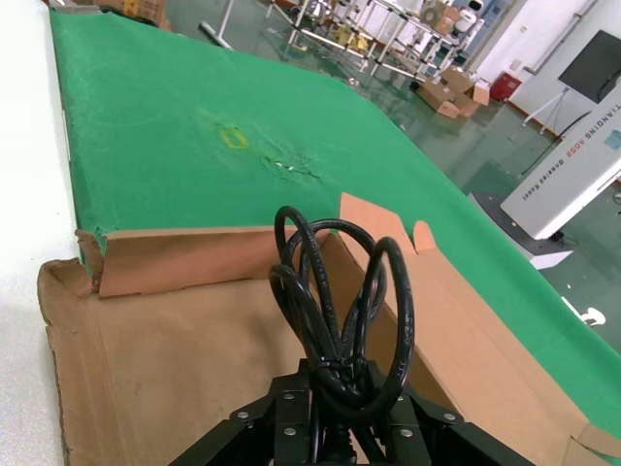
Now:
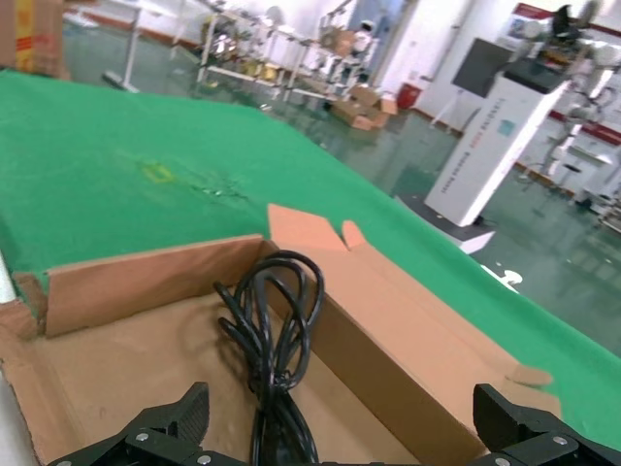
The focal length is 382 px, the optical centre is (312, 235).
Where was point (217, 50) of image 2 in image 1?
[313, 13]
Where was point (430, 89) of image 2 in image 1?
[531, 83]
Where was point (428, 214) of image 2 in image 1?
[502, 220]
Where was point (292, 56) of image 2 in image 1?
[388, 28]
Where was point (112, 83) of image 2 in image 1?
[207, 34]
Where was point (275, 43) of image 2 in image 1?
[372, 12]
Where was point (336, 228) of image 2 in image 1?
[407, 227]
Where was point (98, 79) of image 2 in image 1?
[195, 28]
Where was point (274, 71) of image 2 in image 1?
[366, 42]
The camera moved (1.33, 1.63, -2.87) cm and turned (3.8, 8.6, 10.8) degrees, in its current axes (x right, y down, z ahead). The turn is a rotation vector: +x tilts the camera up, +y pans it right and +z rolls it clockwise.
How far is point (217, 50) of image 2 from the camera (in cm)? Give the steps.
In image 1: (313, 13)
Lens distortion: small
Without the rotation = (313, 13) rotated by (-3.8, -8.6, -10.8) degrees = (218, 51)
Shift in x = 218 - 217 = 1 px, too small to triangulate
Estimated depth ≈ 443.9 cm
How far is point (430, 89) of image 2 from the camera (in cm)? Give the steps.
In image 1: (531, 83)
Lens distortion: small
Without the rotation = (531, 83) rotated by (-3.8, -8.6, -10.8) degrees = (430, 91)
Shift in y = 91 - 89 = 2 px, too small to triangulate
Estimated depth ≈ 662.3 cm
